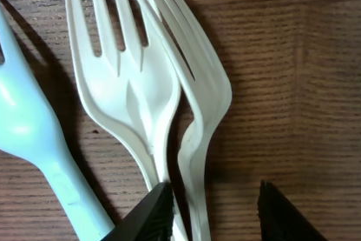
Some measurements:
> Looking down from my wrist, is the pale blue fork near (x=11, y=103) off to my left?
Yep.
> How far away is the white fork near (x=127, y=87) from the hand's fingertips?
About 4.6 centimetres.
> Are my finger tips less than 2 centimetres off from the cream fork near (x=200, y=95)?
Nope.
